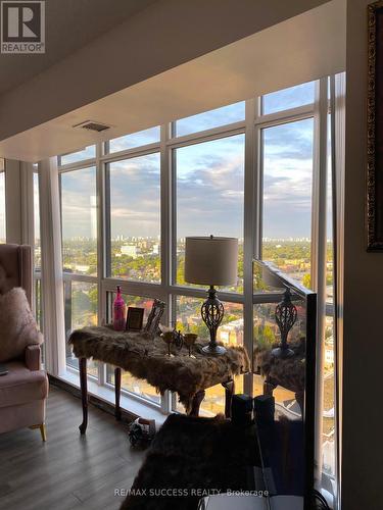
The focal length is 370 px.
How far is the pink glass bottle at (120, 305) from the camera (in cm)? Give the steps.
Edges: (119, 286), (119, 329)
Actual size: about 32.2 cm
Size in the image = 329 - 286 = 43 px
Depth = focal length * actual size / size in the image = 370 * 32.2 / 43 = 277.1 cm
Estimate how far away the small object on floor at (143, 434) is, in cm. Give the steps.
Edges: (140, 417), (140, 447)
Actual size: about 21.7 cm
Size in the image = 447 - 417 = 30 px
Depth = focal length * actual size / size in the image = 370 * 21.7 / 30 = 267.6 cm
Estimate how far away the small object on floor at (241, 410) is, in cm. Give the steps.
Edges: (242, 394), (242, 425)
Actual size: about 14.2 cm
Size in the image = 425 - 394 = 31 px
Depth = focal length * actual size / size in the image = 370 * 14.2 / 31 = 169.5 cm
